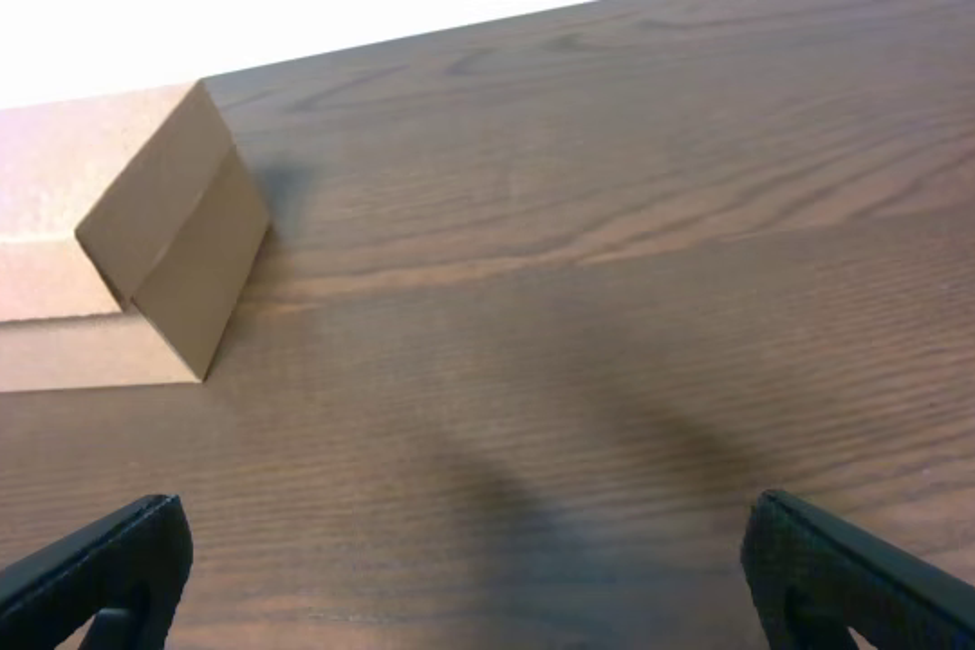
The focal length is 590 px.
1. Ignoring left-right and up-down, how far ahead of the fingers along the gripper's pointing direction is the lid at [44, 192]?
17.7 centimetres or so.
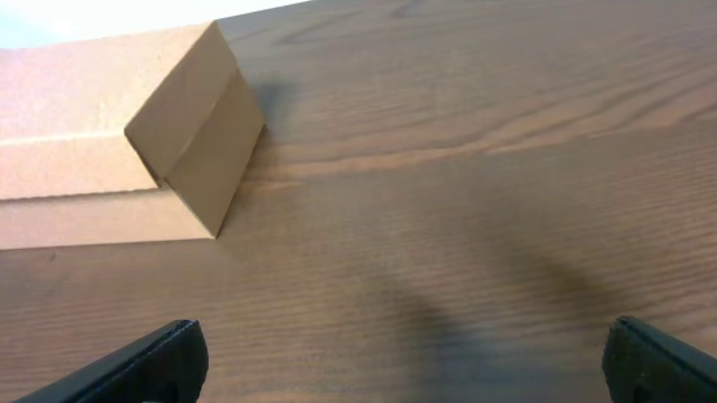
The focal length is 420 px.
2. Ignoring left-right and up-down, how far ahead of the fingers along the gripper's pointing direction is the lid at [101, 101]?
17.8 centimetres or so.
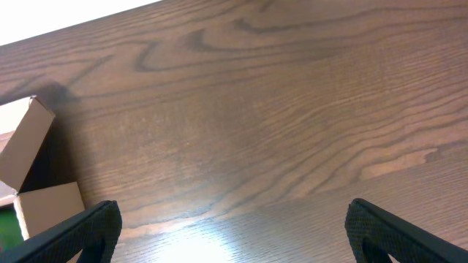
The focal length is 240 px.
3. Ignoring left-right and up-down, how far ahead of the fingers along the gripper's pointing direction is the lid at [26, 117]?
21.0 centimetres or so.
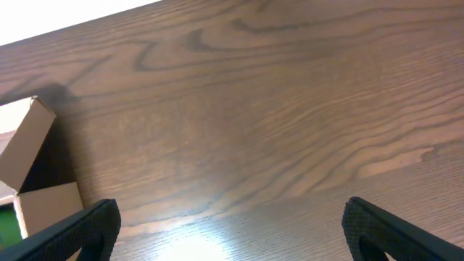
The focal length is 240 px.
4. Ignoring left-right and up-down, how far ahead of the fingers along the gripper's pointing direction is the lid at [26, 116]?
21.2 centimetres or so.
